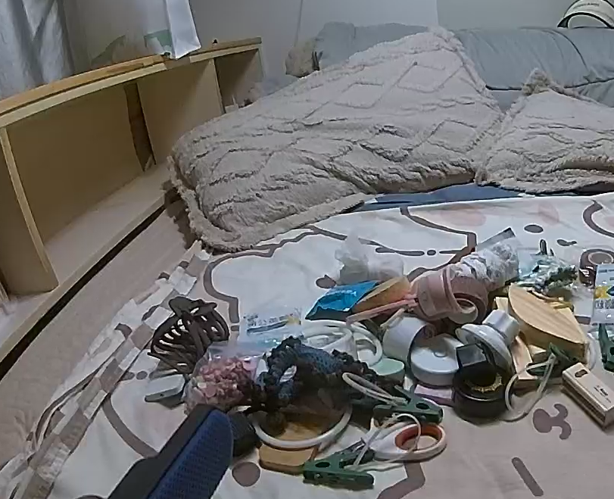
Query: Work out how far pixel <427, 166> is from the camera's viewpoint.
Result: About 0.792 m.
Query: What is the depth value of pixel <434, 24>?
Result: About 1.244 m.
Query: Pixel <241, 34> closer than pixel <170, 244>?
Result: No.
Query: Quick one: depth of pixel <121, 135>?
Result: About 1.156 m.
Query: Give an estimate of the distance between pixel <241, 34> and pixel <121, 135>.
Result: About 0.540 m.
Query: In the actual world, pixel <134, 493> is how far from pixel <434, 24>?
Result: About 1.425 m.
Query: What distance separates pixel <134, 493> from the camera?
Result: About 0.080 m.
Query: How far away does pixel <169, 349> sit from the point where this was shot?
Result: About 0.423 m.
